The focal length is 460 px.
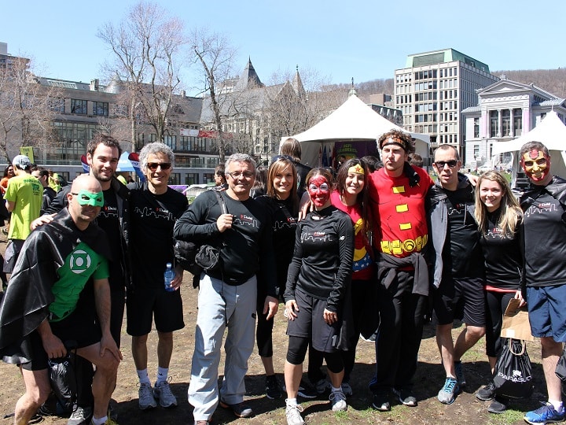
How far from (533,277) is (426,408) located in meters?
1.38

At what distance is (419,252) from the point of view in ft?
12.5

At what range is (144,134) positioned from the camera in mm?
69455

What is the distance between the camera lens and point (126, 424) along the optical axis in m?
3.55

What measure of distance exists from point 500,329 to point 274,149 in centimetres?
5281

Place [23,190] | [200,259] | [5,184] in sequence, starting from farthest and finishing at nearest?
[5,184] > [23,190] > [200,259]

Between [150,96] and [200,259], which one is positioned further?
[150,96]

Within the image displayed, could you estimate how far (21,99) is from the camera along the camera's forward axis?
40.1 m

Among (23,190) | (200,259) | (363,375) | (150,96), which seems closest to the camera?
(200,259)

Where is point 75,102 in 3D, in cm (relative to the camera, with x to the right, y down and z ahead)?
(-3144, -1665, 6978)

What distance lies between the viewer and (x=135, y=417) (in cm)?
367

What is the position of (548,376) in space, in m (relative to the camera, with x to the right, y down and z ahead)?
(2.10, 1.30, 3.65)

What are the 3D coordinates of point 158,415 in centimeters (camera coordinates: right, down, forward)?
(-100, 163, 370)

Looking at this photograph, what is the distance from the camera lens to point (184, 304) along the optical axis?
709 cm

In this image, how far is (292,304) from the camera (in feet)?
12.1

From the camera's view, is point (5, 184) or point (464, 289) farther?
point (5, 184)

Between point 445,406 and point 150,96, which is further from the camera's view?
point 150,96

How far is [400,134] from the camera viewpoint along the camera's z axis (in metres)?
3.93

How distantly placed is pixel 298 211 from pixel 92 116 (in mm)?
74452

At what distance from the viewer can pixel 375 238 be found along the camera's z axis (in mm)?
3934

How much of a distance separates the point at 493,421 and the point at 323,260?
1847mm

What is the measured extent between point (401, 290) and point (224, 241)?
4.94ft

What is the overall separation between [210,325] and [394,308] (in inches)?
59.1
